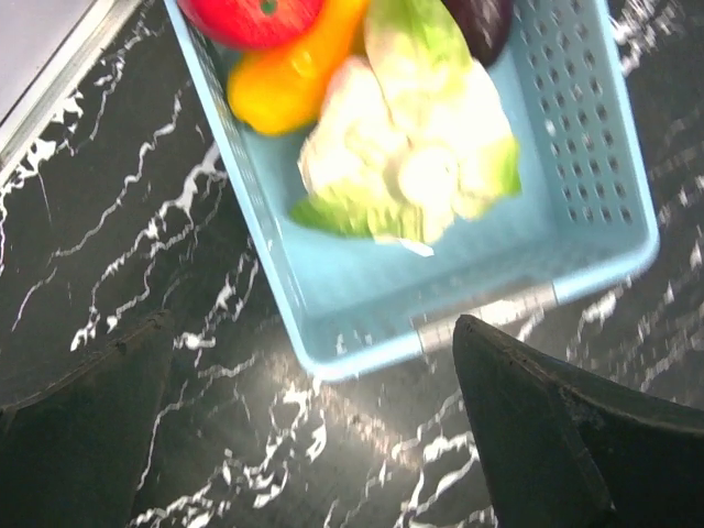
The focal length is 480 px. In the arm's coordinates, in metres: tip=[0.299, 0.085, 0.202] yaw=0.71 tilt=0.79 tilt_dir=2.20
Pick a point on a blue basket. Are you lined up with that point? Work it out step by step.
Blue basket: at (373, 299)
Going straight down, the gripper lands at: (293, 273)
Offset right in the image ≈ 0.057 m
Offset up in the image ≈ -0.020 m
Image right, in the arm's axes = (cos(yaw), sin(yaw)) = (cos(0.71), sin(0.71)) = (0.758, 0.652)
Image up, in the arm's axes = (-sin(yaw), cos(yaw)) = (-0.652, 0.758)
Move = offset right × image right + offset up × image up = 0.057 × (0.758, 0.652) + (-0.020) × (-0.652, 0.758) = (0.056, 0.022) m
Target = tip + move = (0.299, 0.085) + (0.056, 0.022) = (0.355, 0.107) m
Length of the move = √(0.056² + 0.022²) = 0.060 m
Lined up (within 0.02 m)? 0.060 ≥ 0.02, so no
